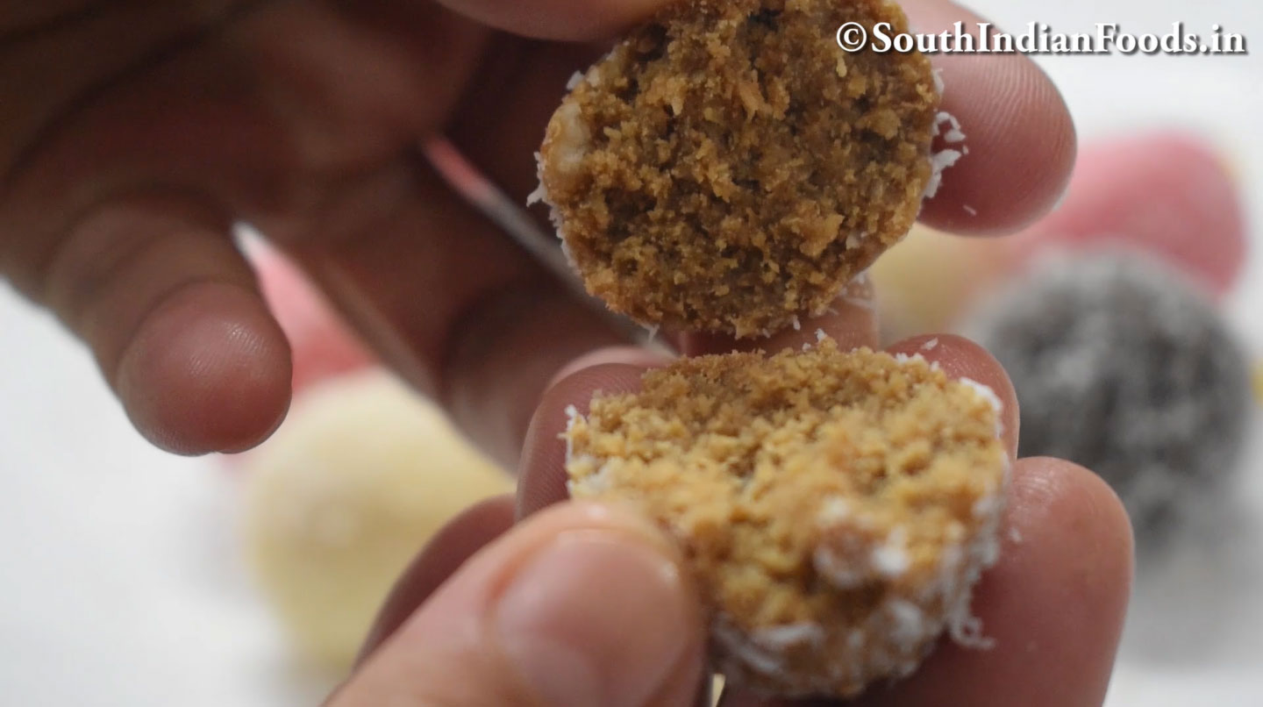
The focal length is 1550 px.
Report the depth value at the coconut ladoo half held in fingers at pixel (811, 505). Roughly is fine.

Approximately 11 cm

Depth check: which is nearer the camera, the surface at (790, 420) or the surface at (61, 24)?

The surface at (790, 420)

From the camera, how far is the surface at (214, 295)? Roughly is fine.

Approximately 13 cm

The surface at (680, 35): more than 20 cm from the lens or not?

No

